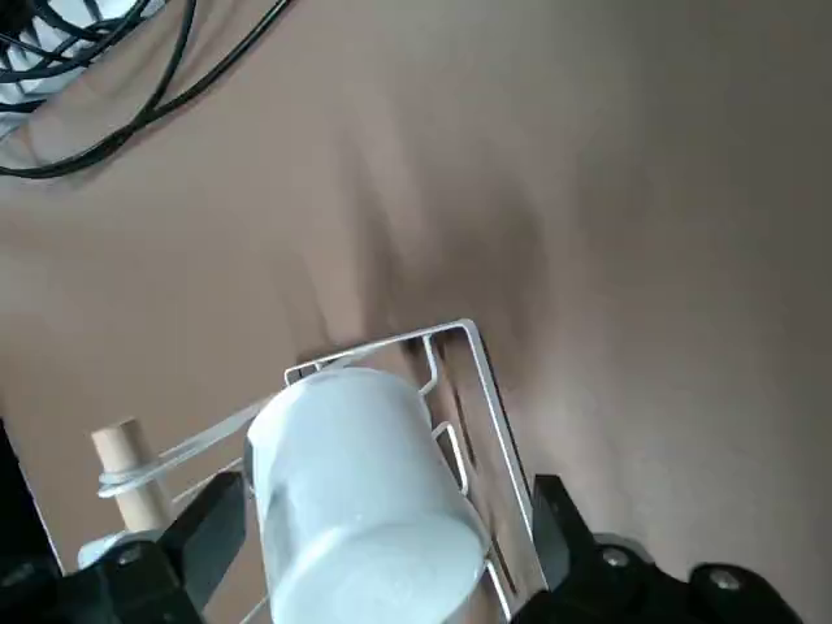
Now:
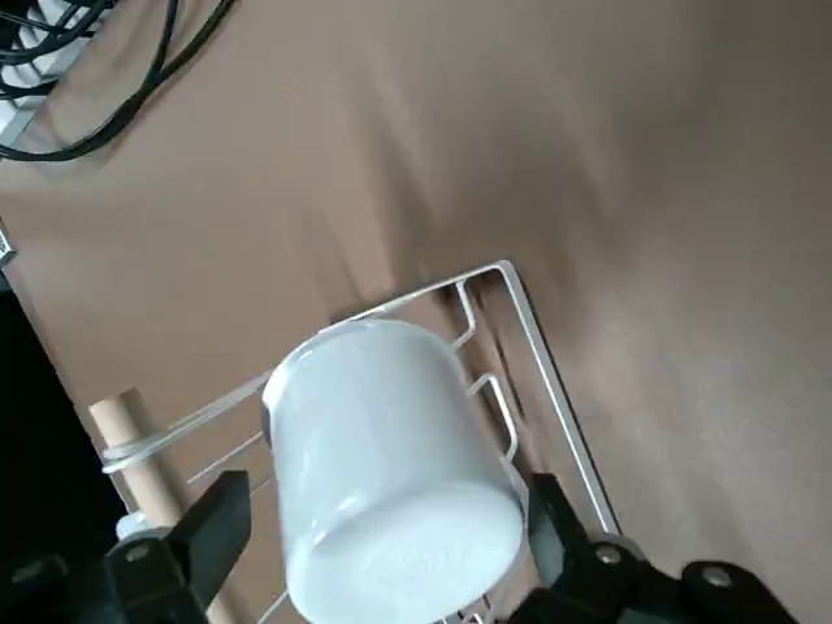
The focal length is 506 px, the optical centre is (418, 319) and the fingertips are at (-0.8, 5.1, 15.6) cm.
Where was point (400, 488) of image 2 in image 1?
[383, 521]
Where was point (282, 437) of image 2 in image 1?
[268, 474]
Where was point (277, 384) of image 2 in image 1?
[266, 423]
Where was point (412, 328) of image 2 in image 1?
[384, 377]
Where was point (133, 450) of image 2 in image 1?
[130, 477]
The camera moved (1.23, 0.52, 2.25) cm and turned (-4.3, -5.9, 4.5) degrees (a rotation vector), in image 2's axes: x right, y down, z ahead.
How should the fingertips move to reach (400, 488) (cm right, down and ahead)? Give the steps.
Same point in image 1: (383, 521)
Lens distortion: small
With the camera's turn undone = (383, 521) rotated by (4.3, 5.9, -4.5) degrees = (449, 478)
Shift in x = 449 - 400 = 49 px
Pixels from centre = 449 - 418 = 31 px
Depth = (focal length * move right - pixels from centre * move ahead) / shift = (506 * 1.23 - 31 * 2.25) / 49 = (622.38 - 69.75) / 49 = 552.63 / 49 = 11.3 cm
Right of the camera = (x - centre x) * depth / focal length = (400 - 418) * 11.3 / 506 = -0.4 cm
Down from the camera = (y - centre y) * depth / focal length = (488 - 319) * 11.3 / 506 = 3.8 cm
Offset = (right, down, depth) - fingertips = (-0.4, 3.8, 11.3) - (-0.8, 5.1, 15.6) = (0.4, -1.3, -4.3) cm
Would the fingertips close on that exact spot? maybe
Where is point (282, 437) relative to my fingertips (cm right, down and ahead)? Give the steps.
Same point in image 1: (268, 474)
Lens distortion: small
With the camera's turn undone = (268, 474) rotated by (4.3, 5.9, -4.5) degrees = (336, 439)
Shift in x = 336 - 282 = 54 px
Pixels from centre = 336 - 418 = -82 px
Depth = (focal length * move right - pixels from centre * move ahead) / shift = (506 * 1.23 - (-82) * 2.25) / 54 = (622.38 - (-184.5)) / 54 = 806.88 / 54 = 14.9 cm
Right of the camera = (x - centre x) * depth / focal length = (282 - 418) * 14.9 / 506 = -4.0 cm
Down from the camera = (y - centre y) * depth / focal length = (437 - 319) * 14.9 / 506 = 3.5 cm
Offset = (right, down, depth) - fingertips = (-4.0, 3.5, 14.9) - (-0.8, 5.1, 15.6) = (-3.2, -1.6, -0.7) cm
Would the fingertips close on that exact spot? maybe
